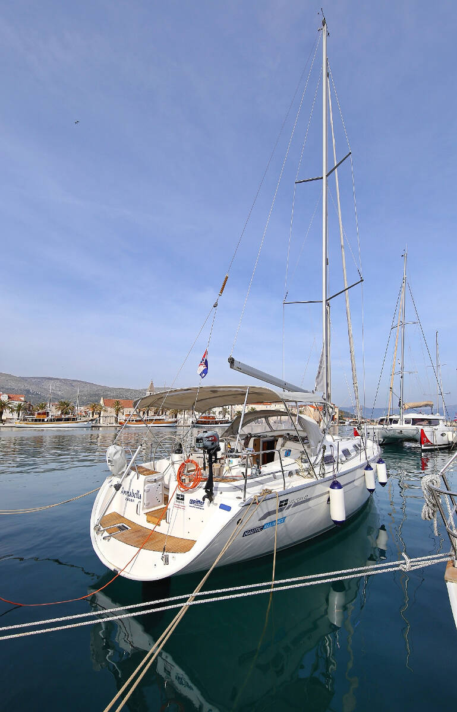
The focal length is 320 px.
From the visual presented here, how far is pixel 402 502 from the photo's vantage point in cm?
1123

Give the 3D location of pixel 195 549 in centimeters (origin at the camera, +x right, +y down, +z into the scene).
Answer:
(-49, 292, 481)

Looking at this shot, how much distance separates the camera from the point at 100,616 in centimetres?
494

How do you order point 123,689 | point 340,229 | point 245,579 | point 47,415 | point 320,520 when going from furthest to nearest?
1. point 47,415
2. point 340,229
3. point 320,520
4. point 245,579
5. point 123,689

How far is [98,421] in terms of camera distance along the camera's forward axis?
71.1m

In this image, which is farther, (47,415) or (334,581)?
(47,415)

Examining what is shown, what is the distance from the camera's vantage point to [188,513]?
5.78m

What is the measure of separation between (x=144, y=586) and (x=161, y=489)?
6.13ft

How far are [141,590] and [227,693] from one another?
2405 mm

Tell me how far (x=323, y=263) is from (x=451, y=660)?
32.5 ft

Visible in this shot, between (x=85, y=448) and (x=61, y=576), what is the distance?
2226 cm

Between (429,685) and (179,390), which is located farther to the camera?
(179,390)

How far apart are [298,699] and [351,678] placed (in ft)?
2.46

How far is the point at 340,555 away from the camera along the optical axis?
696 cm

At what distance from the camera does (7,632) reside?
440 centimetres

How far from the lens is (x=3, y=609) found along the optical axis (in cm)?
491

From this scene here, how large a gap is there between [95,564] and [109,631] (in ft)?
7.02

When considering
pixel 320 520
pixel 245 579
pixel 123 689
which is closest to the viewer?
pixel 123 689

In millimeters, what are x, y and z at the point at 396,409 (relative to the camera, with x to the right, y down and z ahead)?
(16911, 5367, 32281)

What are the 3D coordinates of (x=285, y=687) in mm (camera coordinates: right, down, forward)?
(650, 3790, 3646)

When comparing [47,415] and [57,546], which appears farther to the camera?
[47,415]

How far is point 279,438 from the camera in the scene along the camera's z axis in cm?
931

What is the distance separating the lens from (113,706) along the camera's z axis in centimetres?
335
